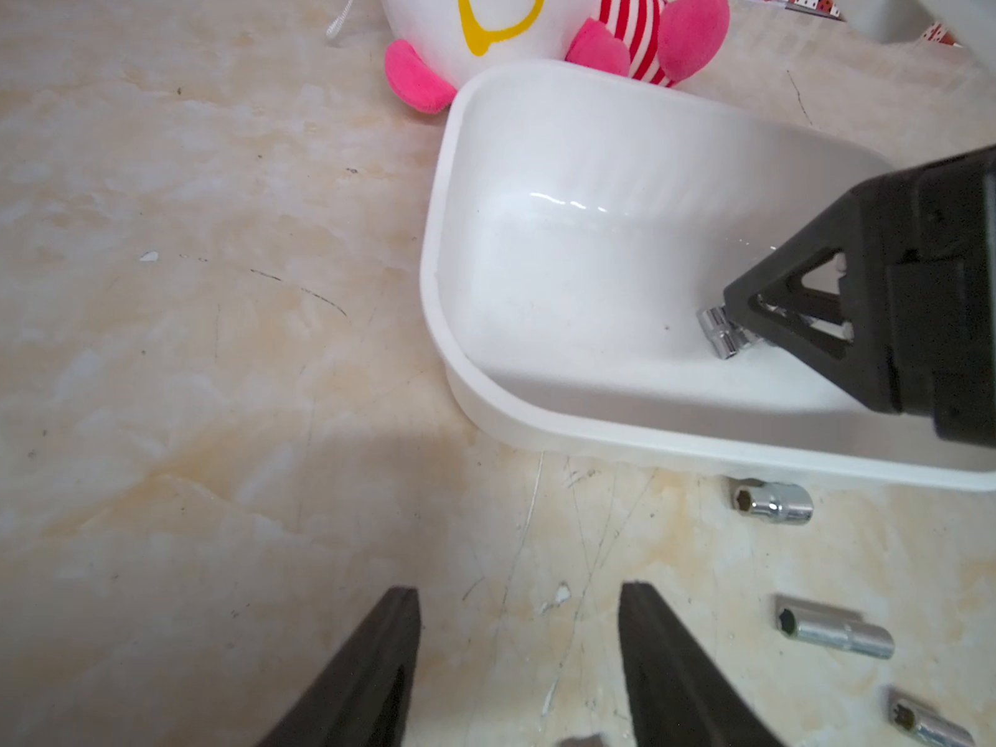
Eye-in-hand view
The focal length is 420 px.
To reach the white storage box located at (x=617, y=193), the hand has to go right.
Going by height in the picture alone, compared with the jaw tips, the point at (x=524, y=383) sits higher.
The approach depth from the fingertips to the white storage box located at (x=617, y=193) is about 192 millimeters.
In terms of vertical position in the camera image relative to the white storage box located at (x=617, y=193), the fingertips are further down.
